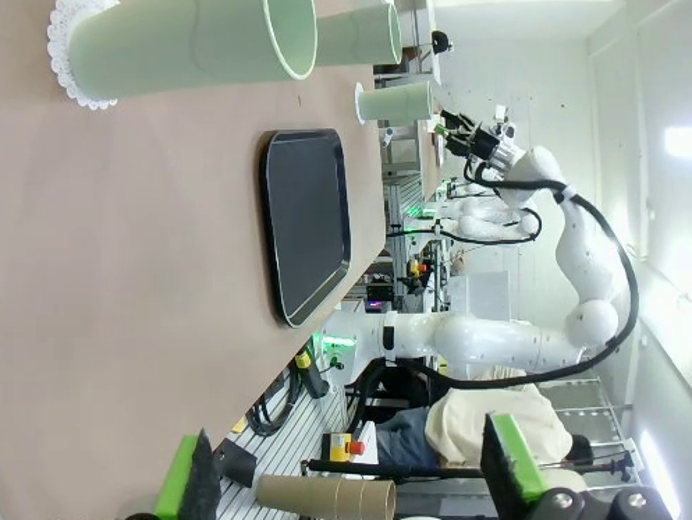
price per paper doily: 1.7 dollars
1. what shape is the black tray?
it's a rectangle with rounded corners.
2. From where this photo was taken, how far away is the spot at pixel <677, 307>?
303 centimeters
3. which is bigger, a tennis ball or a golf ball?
a tennis ball is bigger than a golf ball.
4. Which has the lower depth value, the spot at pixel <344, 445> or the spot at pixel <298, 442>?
the spot at pixel <298, 442>
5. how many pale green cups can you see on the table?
there are three pale green cups.
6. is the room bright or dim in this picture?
the room is brightly lit.
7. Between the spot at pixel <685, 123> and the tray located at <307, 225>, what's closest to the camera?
the tray located at <307, 225>
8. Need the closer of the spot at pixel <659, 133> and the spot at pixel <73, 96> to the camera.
the spot at pixel <73, 96>
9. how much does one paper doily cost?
one paper doily costs 1.7 dollars.
